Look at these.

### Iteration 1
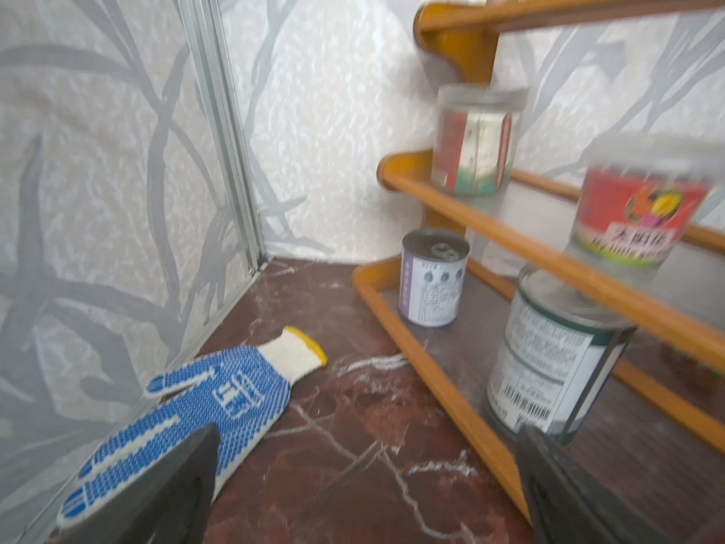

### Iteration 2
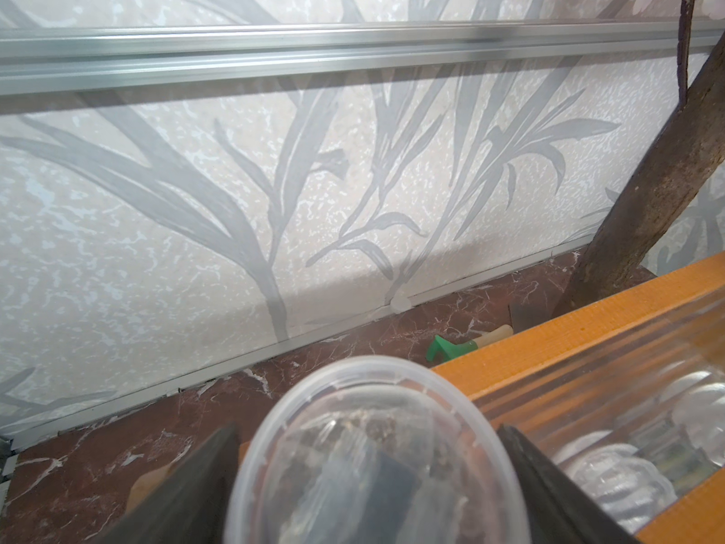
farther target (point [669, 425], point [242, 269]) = point [242, 269]
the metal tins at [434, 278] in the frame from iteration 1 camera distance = 0.325 meters
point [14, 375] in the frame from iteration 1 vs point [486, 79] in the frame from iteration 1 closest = point [14, 375] in the frame from iteration 1
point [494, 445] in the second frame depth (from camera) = 0.079 meters
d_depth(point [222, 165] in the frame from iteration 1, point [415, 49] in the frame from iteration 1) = 0.082 meters
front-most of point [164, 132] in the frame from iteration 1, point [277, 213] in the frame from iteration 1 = point [164, 132] in the frame from iteration 1
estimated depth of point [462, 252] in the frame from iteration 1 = 0.330 meters
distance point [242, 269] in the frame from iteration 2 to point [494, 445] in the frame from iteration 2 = 0.388 meters
